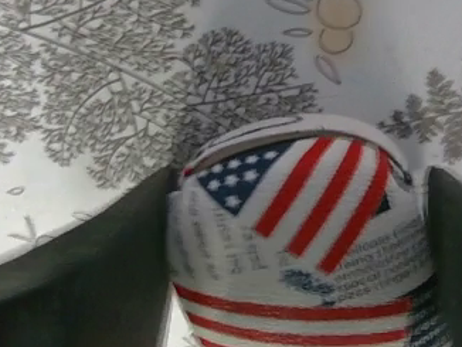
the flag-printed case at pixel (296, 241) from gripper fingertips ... 1.2 in
